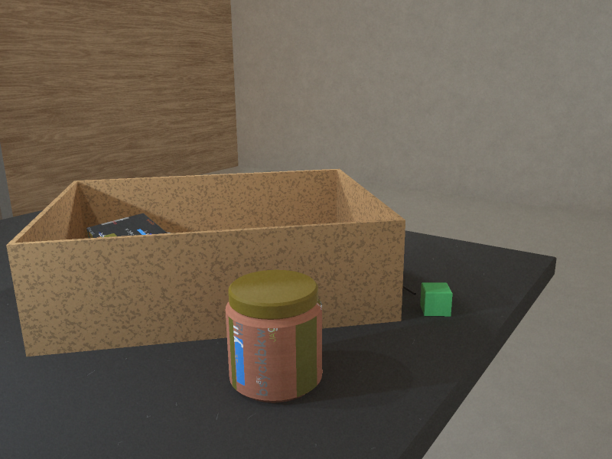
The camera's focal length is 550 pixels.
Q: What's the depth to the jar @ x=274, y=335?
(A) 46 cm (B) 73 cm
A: A
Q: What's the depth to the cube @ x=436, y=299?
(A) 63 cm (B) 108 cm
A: A
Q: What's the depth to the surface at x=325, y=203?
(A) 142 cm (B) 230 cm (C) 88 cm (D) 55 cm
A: C
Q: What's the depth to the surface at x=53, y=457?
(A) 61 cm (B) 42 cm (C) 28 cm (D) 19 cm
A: B
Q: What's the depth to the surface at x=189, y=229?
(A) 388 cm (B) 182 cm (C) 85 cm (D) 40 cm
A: C
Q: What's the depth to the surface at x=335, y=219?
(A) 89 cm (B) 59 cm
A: A
